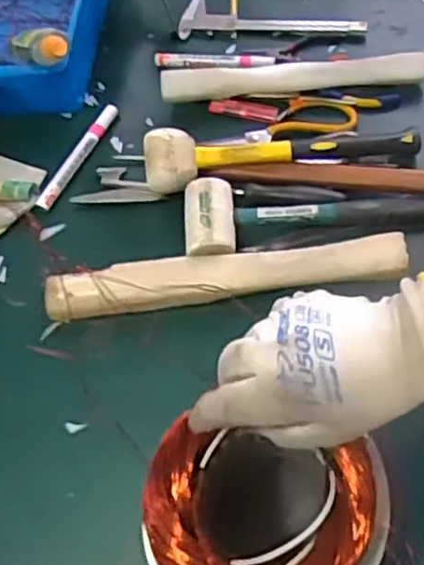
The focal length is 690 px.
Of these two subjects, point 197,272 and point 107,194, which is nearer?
point 197,272

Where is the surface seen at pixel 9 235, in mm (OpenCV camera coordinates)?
(-203, -52, 736)

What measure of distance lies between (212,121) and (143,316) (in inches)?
9.36

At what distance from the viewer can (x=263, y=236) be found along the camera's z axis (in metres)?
0.69

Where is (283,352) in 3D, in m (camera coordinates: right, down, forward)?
(0.038, 0.035, 0.373)

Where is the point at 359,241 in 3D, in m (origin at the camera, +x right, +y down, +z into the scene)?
(0.141, -0.039, 0.656)

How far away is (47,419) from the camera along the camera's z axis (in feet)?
2.15

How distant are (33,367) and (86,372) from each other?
51 millimetres

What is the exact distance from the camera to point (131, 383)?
0.66 meters

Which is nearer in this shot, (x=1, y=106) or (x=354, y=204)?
(x=354, y=204)

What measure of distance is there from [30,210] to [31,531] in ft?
0.97

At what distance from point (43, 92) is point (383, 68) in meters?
0.38

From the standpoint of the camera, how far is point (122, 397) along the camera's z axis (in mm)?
652

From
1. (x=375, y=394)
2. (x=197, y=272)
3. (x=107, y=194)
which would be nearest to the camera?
(x=375, y=394)

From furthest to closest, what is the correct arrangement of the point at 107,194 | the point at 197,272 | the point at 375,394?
1. the point at 107,194
2. the point at 197,272
3. the point at 375,394

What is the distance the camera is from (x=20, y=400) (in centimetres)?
66.8

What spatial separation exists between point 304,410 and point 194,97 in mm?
485

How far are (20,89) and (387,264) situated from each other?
44.1cm

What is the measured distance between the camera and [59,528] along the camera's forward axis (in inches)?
24.34

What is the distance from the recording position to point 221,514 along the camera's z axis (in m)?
0.57

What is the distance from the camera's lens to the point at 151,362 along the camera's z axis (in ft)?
2.17

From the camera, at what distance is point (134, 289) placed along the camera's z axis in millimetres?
666

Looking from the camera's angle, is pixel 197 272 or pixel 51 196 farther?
pixel 51 196
